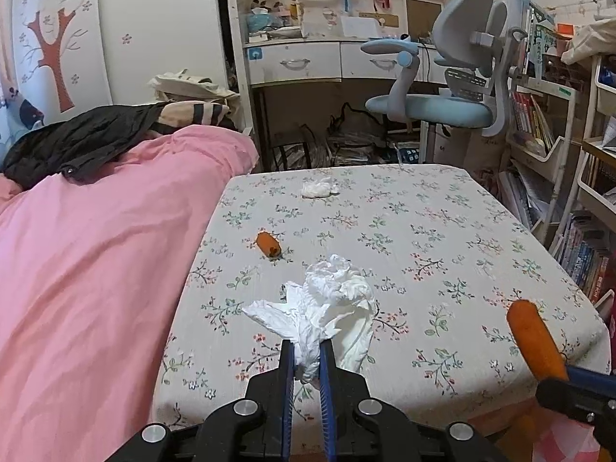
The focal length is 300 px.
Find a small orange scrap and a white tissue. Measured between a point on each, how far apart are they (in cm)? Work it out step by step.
Small orange scrap: pixel (268, 244), depth ~ 36.6 cm
White tissue: pixel (322, 187), depth ~ 49.1 cm
Difference across the image ~ 13.3 cm
Depth difference = 49.1 - 36.6 = 12.5 cm
Distance = sqrt(difference across the image**2 + depth difference**2) = sqrt(13.3**2 + 12.5**2) = 18.3 cm
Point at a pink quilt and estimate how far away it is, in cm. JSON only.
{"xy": [48, 301], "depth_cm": 23.4}
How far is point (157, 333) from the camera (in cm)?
26.2
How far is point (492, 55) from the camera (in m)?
0.550
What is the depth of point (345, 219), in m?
0.429
